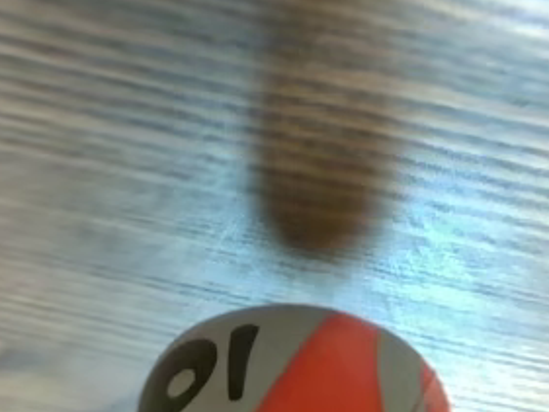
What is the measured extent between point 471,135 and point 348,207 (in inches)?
1.02

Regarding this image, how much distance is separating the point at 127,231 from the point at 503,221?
74mm

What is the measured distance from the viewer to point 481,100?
0.348ft

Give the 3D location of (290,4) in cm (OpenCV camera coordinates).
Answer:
(0.3, -3.2, 10.3)

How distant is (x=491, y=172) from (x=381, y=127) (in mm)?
21

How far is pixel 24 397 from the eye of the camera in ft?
0.54

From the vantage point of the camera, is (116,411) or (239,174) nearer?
(239,174)

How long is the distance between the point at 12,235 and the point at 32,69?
0.04m

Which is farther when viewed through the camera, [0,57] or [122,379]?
[122,379]

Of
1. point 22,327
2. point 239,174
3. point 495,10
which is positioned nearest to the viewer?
point 495,10

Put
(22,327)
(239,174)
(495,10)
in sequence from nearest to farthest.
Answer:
(495,10)
(239,174)
(22,327)

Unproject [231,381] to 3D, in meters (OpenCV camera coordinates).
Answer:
(-0.005, 0.022, 0.078)

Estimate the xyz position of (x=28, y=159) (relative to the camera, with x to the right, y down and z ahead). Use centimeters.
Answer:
(-4.7, -0.9, 12.5)

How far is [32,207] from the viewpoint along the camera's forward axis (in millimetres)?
131

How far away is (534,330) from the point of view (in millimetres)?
130

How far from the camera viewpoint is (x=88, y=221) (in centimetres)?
13.1

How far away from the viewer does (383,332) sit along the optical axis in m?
0.09

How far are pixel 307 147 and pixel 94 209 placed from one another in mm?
46

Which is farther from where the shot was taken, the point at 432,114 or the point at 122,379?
the point at 122,379

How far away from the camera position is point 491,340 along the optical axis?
13.2cm

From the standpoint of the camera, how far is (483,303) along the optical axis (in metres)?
0.13

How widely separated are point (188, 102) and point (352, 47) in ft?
0.10

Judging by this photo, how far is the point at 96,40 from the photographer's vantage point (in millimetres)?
111
